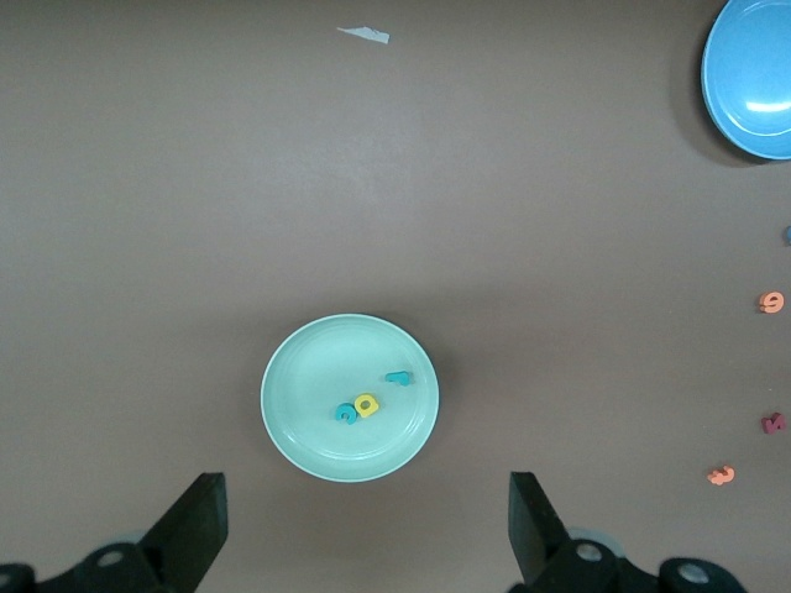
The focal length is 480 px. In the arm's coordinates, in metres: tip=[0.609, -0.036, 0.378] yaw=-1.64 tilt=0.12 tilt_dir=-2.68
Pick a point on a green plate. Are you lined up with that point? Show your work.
Green plate: pixel (310, 372)
Where the gripper would land: (369, 293)
Offset right in the picture ≈ -0.070 m
Offset up in the picture ≈ -0.088 m
Picture right, in the arm's axes = (cos(yaw), sin(yaw)) = (cos(-1.64), sin(-1.64)) = (-0.069, -0.998)
Picture up, in the arm's axes = (-sin(yaw), cos(yaw)) = (0.998, -0.069)
Move = offset right × picture right + offset up × picture up = -0.070 × (-0.069, -0.998) + (-0.088) × (0.998, -0.069) = (-0.083, 0.076) m
New position = tip + move = (0.609, -0.036) + (-0.083, 0.076) = (0.526, 0.040) m
Distance to move = √((-0.083)² + 0.076²) = 0.113 m
Lined up (within 0.02 m)? 0.113 ≥ 0.02, so no
